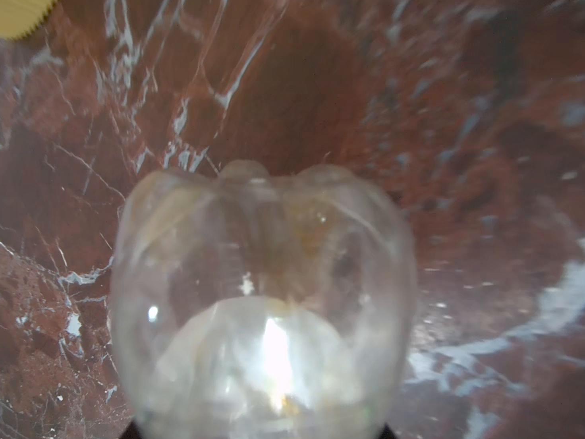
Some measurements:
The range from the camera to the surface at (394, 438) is 6.4 cm.
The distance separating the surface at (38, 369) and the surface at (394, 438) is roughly 29.6 cm.
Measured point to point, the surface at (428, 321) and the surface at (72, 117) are 22.6 cm apart.
